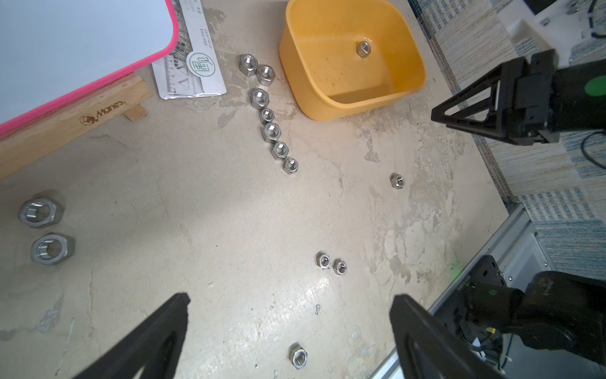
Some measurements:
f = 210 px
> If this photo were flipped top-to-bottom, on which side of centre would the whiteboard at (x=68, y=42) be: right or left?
left
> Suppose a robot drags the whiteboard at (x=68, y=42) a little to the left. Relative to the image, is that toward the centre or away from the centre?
away from the centre
